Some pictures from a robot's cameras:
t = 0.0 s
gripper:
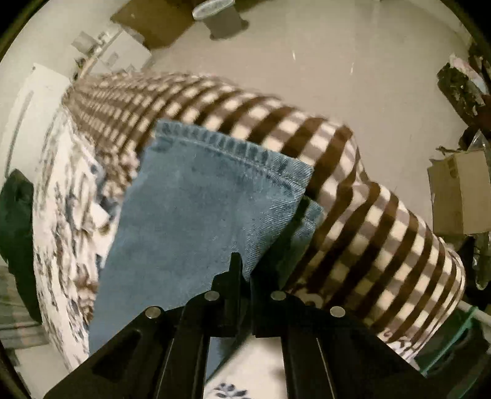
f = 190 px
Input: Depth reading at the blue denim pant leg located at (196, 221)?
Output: ~13.4 cm
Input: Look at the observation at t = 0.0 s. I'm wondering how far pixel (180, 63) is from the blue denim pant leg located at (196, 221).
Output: ~119.3 cm
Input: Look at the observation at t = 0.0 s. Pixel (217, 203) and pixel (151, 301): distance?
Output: ~9.8 cm
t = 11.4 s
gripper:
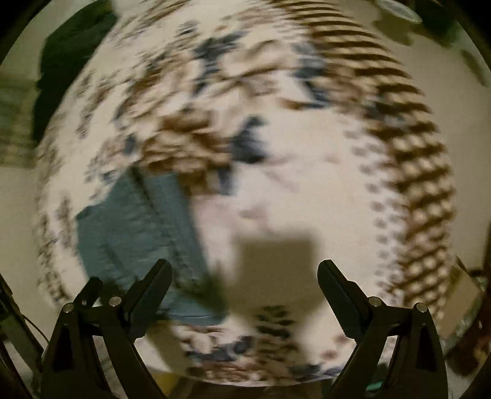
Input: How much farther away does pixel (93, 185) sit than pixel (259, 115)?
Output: ~11.9 cm
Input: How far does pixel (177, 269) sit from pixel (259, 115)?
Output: ~24.4 cm
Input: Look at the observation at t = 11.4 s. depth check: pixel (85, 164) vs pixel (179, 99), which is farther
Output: pixel (85, 164)
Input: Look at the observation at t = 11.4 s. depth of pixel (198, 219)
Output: ~24.8 cm
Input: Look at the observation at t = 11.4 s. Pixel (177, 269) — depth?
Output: ~26.2 cm
